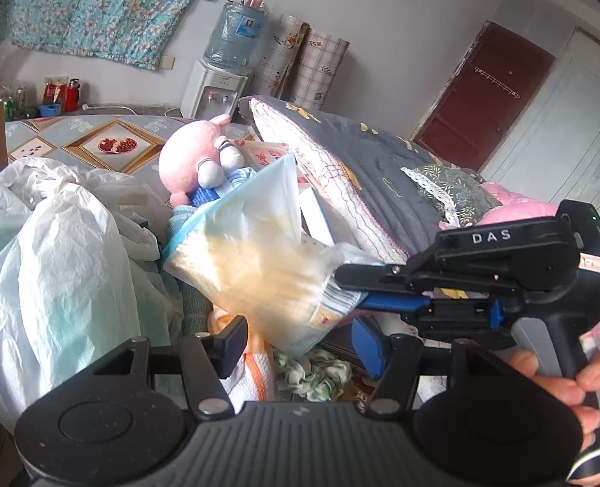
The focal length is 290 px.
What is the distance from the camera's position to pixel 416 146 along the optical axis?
84.9cm

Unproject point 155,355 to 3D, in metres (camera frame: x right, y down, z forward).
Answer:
(-0.048, 0.037, 0.082)

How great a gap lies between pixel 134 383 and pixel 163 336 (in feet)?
0.308

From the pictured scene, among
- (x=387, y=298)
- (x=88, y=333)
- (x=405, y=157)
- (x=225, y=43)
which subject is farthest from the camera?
(x=225, y=43)

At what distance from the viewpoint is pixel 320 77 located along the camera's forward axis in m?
1.662

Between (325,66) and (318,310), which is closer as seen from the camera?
(318,310)

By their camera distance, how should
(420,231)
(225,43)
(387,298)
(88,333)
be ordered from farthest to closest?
(225,43) → (420,231) → (387,298) → (88,333)

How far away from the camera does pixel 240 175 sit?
0.289 meters

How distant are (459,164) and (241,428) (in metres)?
2.955

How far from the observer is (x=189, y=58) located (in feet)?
4.680

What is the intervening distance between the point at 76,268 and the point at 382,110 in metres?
2.718

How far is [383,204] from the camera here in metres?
0.419

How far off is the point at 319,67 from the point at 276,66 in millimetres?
273

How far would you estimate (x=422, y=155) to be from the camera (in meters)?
0.837

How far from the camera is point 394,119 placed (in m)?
2.525

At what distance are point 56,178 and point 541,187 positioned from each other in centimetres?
273.8

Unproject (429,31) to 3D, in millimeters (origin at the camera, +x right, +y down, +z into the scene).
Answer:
(1092, -1833, 1817)

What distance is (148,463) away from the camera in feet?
0.123

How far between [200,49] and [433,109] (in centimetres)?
231.5

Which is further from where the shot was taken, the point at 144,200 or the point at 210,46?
the point at 210,46

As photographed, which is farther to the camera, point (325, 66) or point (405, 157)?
point (325, 66)

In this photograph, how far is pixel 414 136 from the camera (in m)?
2.800

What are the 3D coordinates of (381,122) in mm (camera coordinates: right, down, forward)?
(758, -1137, 2488)
